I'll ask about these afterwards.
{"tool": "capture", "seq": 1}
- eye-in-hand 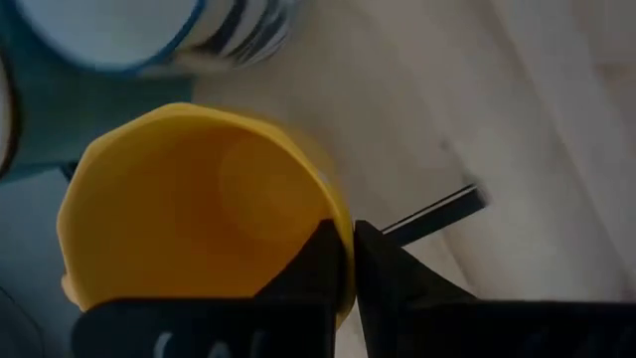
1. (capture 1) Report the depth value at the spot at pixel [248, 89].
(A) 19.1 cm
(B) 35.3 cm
B
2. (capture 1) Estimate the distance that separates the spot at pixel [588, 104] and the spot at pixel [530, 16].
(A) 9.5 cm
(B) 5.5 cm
A
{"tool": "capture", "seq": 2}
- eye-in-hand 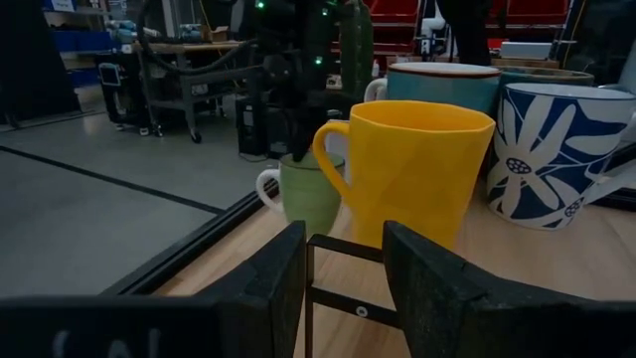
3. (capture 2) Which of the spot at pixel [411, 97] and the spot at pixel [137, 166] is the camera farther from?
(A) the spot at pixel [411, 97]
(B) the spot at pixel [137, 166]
B
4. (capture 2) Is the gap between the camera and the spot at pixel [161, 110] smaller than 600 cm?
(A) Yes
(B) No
A
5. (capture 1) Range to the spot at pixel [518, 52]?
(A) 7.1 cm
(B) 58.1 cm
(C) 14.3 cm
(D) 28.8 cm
D
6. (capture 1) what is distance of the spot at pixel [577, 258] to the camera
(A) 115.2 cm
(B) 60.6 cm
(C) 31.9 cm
C
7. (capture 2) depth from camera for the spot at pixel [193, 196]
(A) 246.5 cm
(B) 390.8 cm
A
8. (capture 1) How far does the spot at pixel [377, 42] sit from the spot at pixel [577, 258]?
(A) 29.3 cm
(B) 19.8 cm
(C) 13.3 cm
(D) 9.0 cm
A
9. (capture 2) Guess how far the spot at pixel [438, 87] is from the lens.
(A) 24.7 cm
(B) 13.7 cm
A
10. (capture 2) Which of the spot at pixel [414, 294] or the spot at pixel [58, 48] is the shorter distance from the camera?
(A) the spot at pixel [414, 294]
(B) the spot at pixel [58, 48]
A
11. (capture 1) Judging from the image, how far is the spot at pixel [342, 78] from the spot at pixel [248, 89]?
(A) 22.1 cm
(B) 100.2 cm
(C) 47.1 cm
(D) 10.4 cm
D
